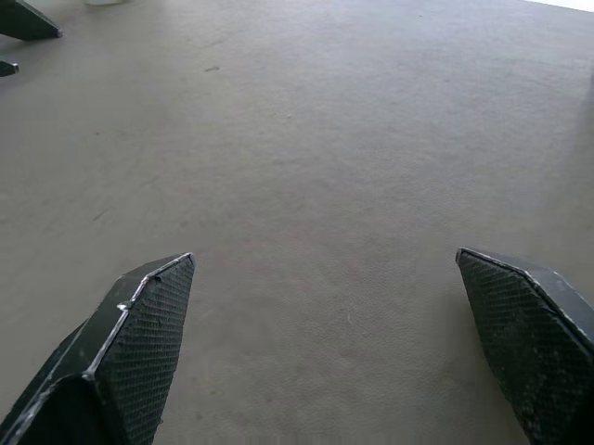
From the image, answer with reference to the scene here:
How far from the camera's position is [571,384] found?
0.060 m

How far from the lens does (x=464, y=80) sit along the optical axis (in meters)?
0.176

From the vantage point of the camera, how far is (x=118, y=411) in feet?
0.202

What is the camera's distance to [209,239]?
0.128 m

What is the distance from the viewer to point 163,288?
0.082 m

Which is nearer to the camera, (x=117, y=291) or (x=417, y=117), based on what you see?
(x=117, y=291)

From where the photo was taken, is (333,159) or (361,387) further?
(333,159)

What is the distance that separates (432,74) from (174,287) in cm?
16.2

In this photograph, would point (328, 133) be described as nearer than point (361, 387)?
No

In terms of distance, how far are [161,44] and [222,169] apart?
153 millimetres

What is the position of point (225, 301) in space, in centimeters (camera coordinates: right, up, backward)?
(-2.0, -2.4, -10.9)

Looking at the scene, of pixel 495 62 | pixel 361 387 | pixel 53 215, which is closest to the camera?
pixel 361 387

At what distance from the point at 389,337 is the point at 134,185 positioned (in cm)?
11.7

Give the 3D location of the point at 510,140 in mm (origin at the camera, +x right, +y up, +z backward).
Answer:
(86, 32, -143)

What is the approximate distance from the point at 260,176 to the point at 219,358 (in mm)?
74

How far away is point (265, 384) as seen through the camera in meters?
0.093

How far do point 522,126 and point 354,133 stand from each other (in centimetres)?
6.8

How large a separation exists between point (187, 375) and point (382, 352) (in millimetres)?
51

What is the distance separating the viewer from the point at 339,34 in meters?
0.227

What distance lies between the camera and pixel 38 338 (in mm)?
107

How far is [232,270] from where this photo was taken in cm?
11.7

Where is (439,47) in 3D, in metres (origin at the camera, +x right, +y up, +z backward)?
(0.081, 0.096, -0.200)

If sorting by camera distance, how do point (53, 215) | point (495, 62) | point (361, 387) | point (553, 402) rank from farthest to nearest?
point (495, 62), point (53, 215), point (361, 387), point (553, 402)
